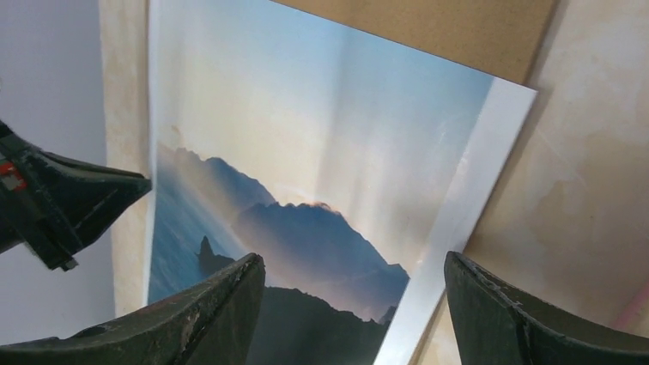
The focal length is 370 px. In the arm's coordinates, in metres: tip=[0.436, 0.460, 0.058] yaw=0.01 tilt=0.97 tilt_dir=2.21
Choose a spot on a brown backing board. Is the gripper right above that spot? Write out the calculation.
Brown backing board: pixel (483, 33)
Going straight down, the gripper lands at: (398, 246)
Offset right in the picture ≈ 0.039 m
Offset up in the picture ≈ 0.086 m
Picture right, in the arm's axes = (cos(yaw), sin(yaw)) = (cos(0.01), sin(0.01)) = (1.000, 0.010)
Picture up, in the arm's axes = (-sin(yaw), cos(yaw)) = (-0.010, 1.000)
Move = offset right × picture right + offset up × picture up = 0.039 × (1.000, 0.010) + 0.086 × (-0.010, 1.000) = (0.038, 0.086) m
Target = tip + move = (0.436, 0.460) + (0.038, 0.086) = (0.474, 0.546) m
Distance to move = √(0.038² + 0.086²) = 0.094 m
Lined up (within 0.02 m)? 0.094 ≥ 0.02, so no
